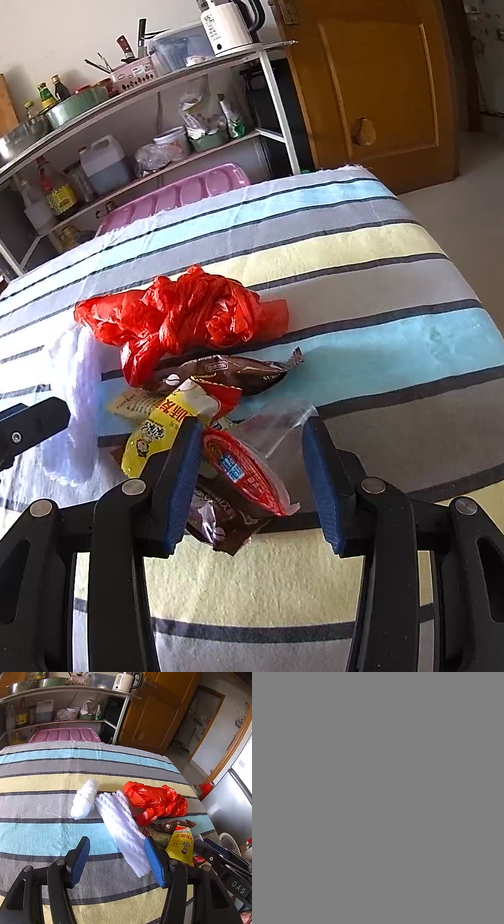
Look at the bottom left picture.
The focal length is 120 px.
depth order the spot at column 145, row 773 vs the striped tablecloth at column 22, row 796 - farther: The spot at column 145, row 773
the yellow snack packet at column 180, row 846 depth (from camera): 13.3 centimetres
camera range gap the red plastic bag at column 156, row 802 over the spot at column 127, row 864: 2.7 centimetres
